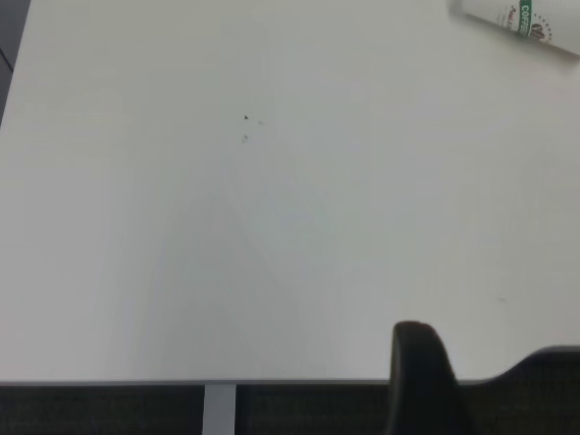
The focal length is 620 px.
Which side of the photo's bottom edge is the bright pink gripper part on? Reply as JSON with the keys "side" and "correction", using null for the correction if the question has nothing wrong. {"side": "right", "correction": "The gripper part is black, not bright pink."}
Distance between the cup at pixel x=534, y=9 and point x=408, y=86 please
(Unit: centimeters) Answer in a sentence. From the cup at pixel x=534, y=9 to point x=408, y=86 it is 12.3 cm.
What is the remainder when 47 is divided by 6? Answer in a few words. The remainder is 5.
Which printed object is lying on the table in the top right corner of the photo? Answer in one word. Cup
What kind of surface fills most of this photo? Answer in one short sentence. It is a smooth, white tabletop with a few small dark marks.
